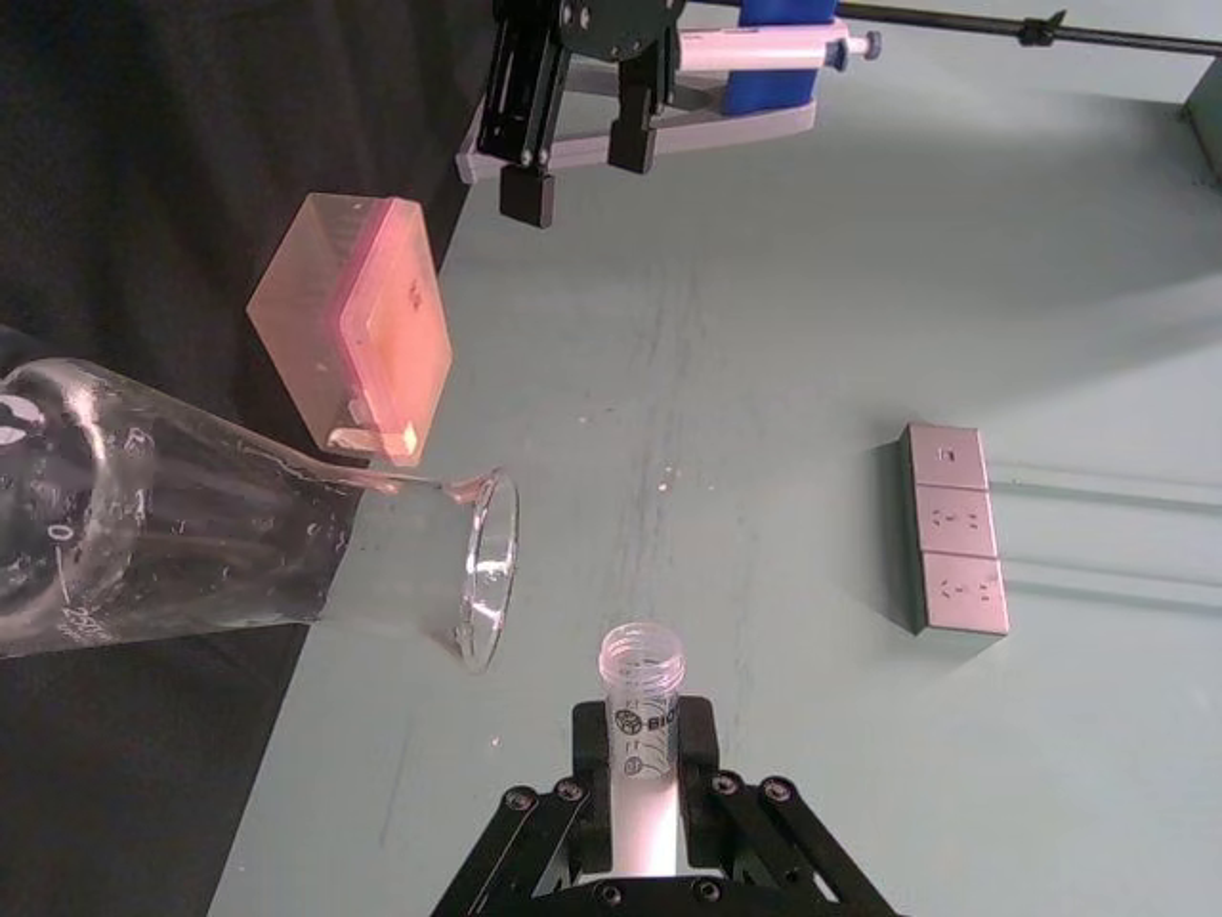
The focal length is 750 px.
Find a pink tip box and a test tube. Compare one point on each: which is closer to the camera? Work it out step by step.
Pink tip box: at (346, 314), depth: about 31.7 cm
Test tube: at (642, 663), depth: about 14.7 cm
Depths: 14.7 < 31.7
Closer: test tube
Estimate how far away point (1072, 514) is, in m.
0.865
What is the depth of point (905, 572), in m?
0.824
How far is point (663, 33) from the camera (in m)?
0.273
